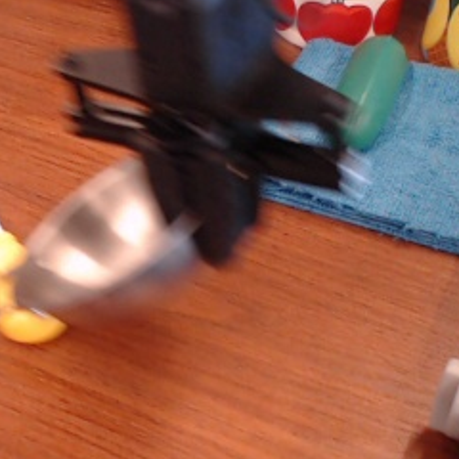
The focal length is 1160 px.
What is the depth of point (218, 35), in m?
0.335
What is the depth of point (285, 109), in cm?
33.8
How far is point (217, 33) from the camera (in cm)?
33.4
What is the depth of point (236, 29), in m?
0.343
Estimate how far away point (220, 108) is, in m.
0.346
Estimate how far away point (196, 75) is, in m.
0.342
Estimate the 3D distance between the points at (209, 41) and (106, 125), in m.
0.066
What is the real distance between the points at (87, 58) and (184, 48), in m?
0.053
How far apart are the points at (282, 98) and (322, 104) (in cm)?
1.3
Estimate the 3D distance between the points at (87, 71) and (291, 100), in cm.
7.1
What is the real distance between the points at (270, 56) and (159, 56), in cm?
3.9
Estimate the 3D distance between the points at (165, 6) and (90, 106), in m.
0.067
